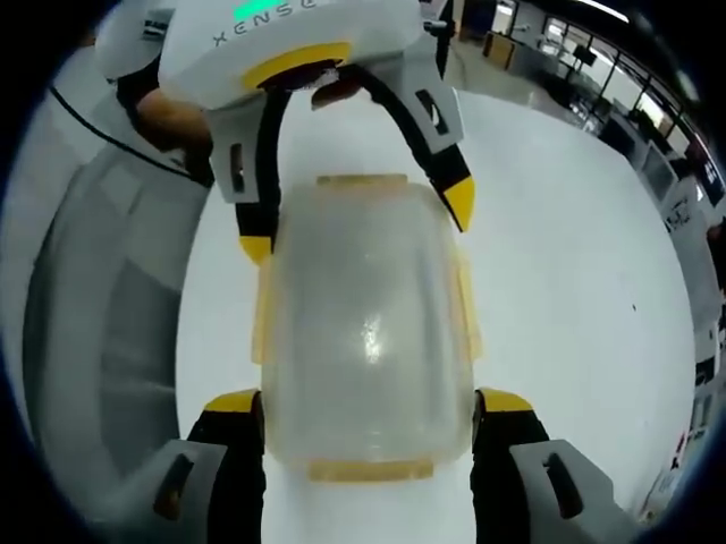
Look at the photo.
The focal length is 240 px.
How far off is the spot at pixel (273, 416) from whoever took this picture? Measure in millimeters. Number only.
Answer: 115
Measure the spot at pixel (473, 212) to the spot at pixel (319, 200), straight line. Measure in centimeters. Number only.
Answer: 16
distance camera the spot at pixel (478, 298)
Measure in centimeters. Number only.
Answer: 19
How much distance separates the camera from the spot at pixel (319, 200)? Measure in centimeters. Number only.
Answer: 17
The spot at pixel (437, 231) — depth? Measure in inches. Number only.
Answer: 6
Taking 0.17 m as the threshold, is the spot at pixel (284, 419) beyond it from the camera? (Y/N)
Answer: N
